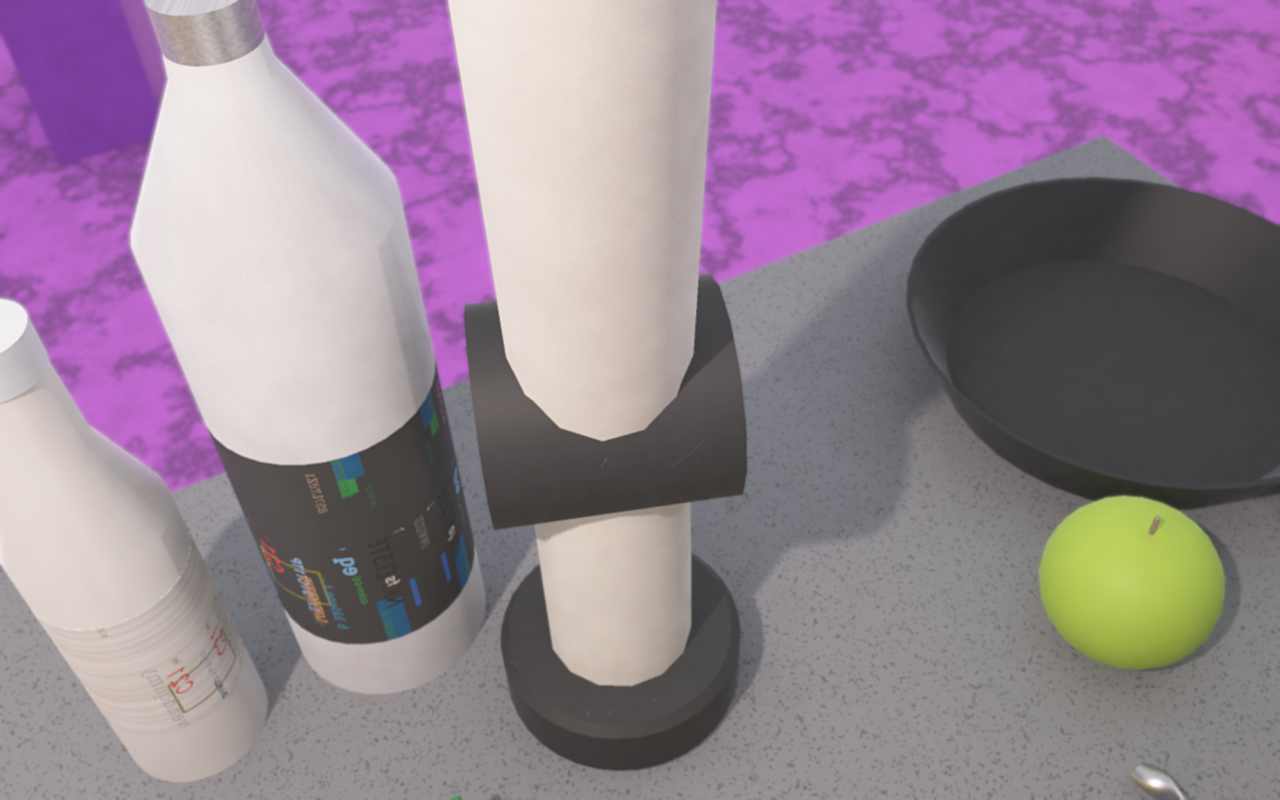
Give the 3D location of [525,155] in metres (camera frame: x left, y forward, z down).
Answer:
(0.027, 0.280, -0.057)

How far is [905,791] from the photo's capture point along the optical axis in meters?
0.498

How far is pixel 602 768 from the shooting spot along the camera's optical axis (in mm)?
504

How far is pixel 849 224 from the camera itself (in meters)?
2.252

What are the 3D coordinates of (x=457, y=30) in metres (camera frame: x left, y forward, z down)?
(0.041, 0.270, -0.082)

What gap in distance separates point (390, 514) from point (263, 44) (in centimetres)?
18.1

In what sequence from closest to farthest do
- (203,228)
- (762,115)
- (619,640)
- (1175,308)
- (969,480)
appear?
(203,228), (619,640), (969,480), (1175,308), (762,115)

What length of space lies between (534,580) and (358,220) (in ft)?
0.687

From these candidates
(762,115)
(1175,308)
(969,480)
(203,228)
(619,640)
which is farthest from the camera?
(762,115)

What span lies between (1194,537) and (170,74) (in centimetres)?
42.6

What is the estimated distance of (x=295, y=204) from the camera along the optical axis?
36.8cm

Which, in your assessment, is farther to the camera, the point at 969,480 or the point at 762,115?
the point at 762,115

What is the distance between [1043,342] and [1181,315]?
0.278 ft

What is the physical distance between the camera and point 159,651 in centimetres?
45.0

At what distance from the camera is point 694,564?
539 millimetres

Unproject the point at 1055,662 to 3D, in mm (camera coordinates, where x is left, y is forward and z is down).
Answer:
(-185, 538, 117)

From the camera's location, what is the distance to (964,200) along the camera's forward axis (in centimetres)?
77.5

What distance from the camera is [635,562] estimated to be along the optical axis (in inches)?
17.32

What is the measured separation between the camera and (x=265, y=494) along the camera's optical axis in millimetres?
444

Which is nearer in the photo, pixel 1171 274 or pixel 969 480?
pixel 969 480

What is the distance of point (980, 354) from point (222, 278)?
43.7cm

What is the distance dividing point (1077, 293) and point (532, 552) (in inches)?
13.95
